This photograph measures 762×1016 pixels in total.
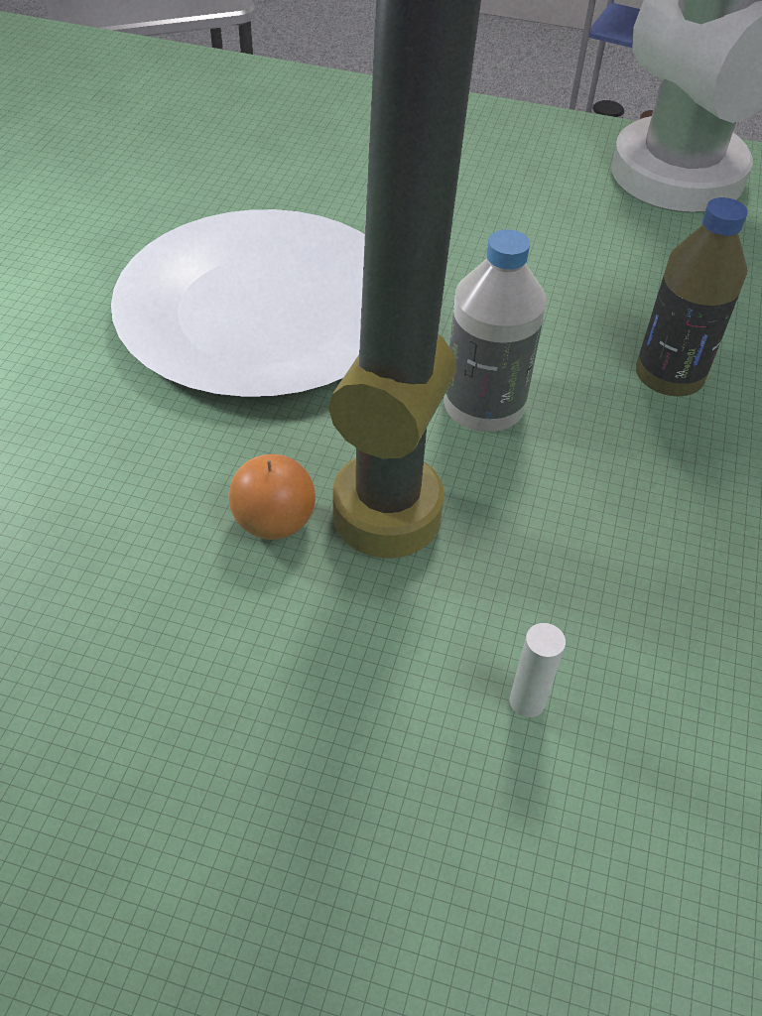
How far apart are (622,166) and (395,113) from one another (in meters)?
0.630

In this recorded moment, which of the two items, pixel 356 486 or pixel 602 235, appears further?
pixel 602 235

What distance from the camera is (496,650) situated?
2.183 feet

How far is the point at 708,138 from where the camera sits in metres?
0.974

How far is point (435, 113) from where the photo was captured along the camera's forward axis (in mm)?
461

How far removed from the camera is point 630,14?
6.319 feet

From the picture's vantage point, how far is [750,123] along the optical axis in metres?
2.779

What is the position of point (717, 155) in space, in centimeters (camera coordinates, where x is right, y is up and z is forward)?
(34.7, 36.3, 99.6)

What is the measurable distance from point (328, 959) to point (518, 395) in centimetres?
44.0

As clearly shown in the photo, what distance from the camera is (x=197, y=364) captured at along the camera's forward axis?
0.825 meters

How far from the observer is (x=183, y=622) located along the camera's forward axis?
2.207 feet

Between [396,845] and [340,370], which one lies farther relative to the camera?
[340,370]

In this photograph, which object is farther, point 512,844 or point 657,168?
point 657,168

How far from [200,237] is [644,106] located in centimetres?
230.0

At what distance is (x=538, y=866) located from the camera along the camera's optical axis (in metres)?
0.572

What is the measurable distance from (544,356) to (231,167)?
42.4cm

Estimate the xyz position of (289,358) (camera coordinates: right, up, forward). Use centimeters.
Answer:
(-8.0, 13.0, 84.3)
